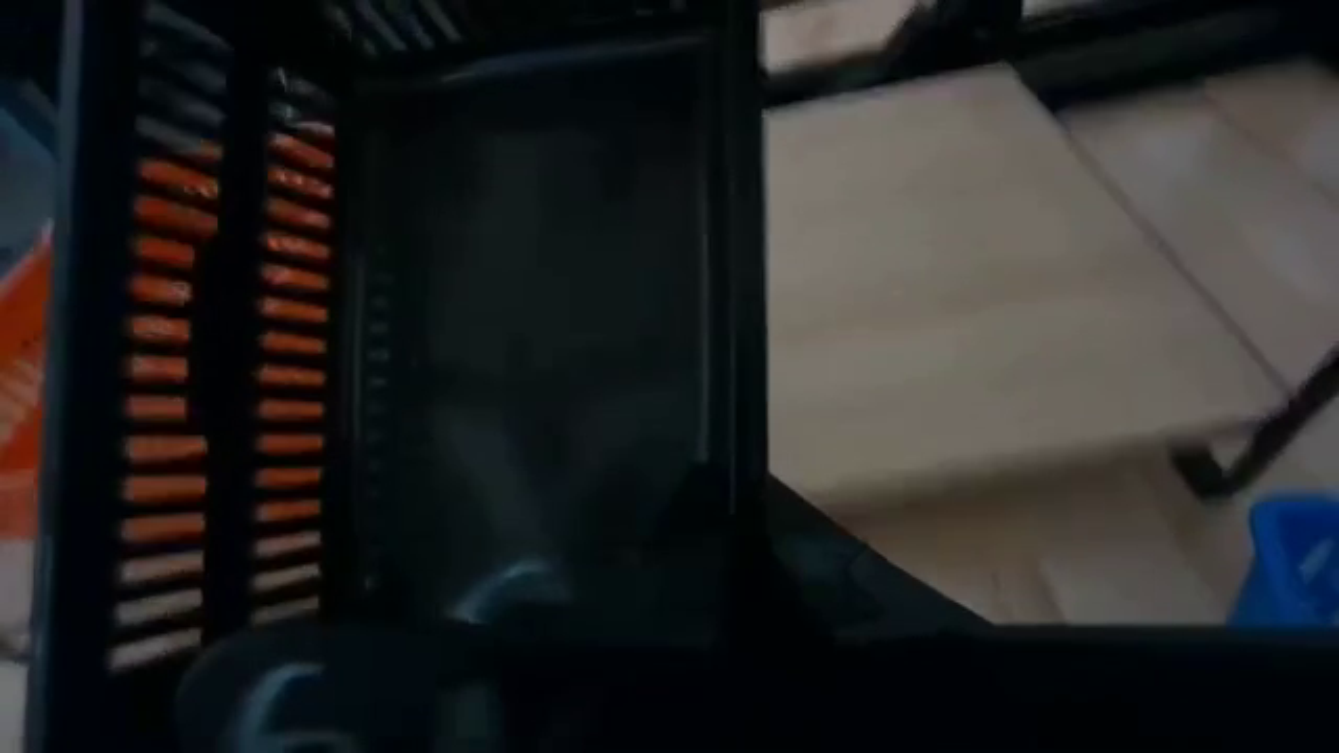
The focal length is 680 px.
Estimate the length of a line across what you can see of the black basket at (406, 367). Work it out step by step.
True size ≈ 10.8 cm
Edges: (49, 375), (764, 375)
Size in the image = 764 - 49 = 715 px
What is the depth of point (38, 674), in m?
0.096
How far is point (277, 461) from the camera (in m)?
0.143
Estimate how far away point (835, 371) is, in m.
0.213
